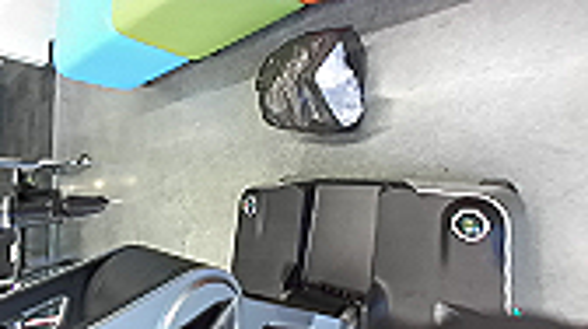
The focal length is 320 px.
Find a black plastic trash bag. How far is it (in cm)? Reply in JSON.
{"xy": [309, 78], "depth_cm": 86.9}
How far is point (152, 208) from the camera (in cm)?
173.4
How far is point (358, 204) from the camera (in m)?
0.74
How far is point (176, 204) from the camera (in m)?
1.59
